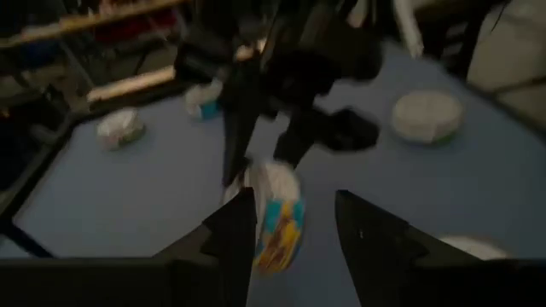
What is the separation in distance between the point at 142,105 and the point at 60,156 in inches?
7.27

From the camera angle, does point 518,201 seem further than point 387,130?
No

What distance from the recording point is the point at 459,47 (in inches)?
24.74

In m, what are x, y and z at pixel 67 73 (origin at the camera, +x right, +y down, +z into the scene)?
(-2.348, -0.935, 3.099)

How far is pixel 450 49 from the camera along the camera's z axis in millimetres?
628

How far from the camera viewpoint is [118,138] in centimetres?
49.3

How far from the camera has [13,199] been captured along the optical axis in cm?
43.3

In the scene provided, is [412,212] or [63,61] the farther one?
[63,61]

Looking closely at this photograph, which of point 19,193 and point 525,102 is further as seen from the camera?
point 525,102

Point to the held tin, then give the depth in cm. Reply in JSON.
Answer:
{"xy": [275, 212], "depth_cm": 17.3}

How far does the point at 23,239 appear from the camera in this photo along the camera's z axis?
8.77 inches

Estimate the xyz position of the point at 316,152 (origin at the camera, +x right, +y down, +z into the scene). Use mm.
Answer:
(57, -5, 382)

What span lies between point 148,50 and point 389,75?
11.935ft

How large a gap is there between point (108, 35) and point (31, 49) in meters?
0.76

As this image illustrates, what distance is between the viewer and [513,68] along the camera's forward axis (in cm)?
176.3

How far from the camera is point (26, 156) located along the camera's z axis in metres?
2.01

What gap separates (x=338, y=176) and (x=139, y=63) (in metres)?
3.61

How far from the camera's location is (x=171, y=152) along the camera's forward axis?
456 mm
